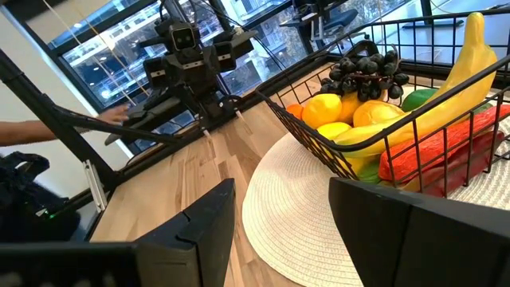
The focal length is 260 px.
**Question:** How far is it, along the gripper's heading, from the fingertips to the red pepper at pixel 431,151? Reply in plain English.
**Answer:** Counting only the direction the gripper points, the red pepper at pixel 431,151 is ahead of the jaw tips by 13.0 centimetres.

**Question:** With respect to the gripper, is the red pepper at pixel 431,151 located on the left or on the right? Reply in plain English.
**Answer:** The side of the gripper that the red pepper at pixel 431,151 is on is the right.

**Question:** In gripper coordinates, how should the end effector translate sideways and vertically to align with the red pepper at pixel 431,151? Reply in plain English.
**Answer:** The in-plane displacement from the gripper axis to the red pepper at pixel 431,151 amounts to 15.2 centimetres right and 3.6 centimetres down.

